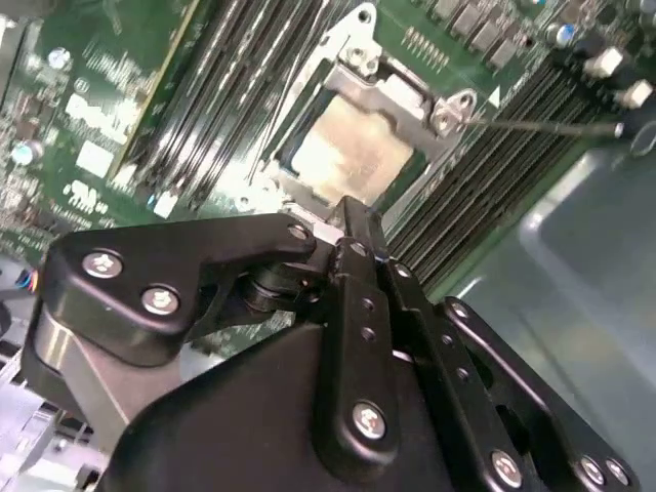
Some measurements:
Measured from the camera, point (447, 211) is 0.203 meters away.
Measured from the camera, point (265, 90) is 0.174 meters away.
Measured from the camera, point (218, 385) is 0.064 meters away.
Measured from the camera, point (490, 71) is 0.174 meters away.
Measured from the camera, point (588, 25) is 0.167 meters away.
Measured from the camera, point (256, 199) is 0.196 meters away.
